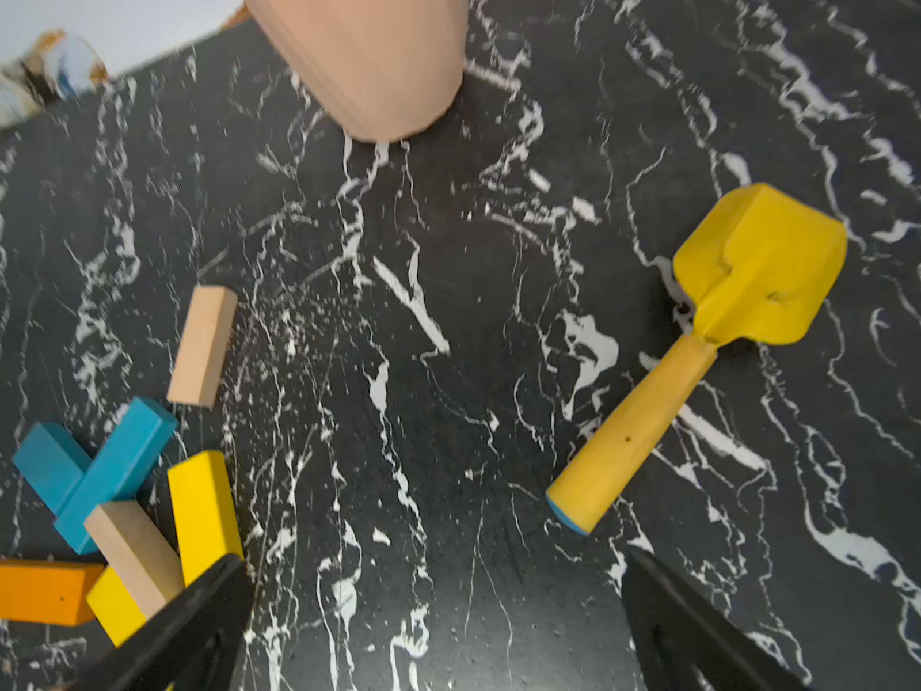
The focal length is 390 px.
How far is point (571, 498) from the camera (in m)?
0.180
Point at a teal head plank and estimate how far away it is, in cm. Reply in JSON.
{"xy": [122, 464], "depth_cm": 24.9}
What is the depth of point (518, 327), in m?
0.230
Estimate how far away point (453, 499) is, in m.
0.215
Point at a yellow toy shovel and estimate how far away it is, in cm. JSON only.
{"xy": [760, 260], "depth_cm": 18.5}
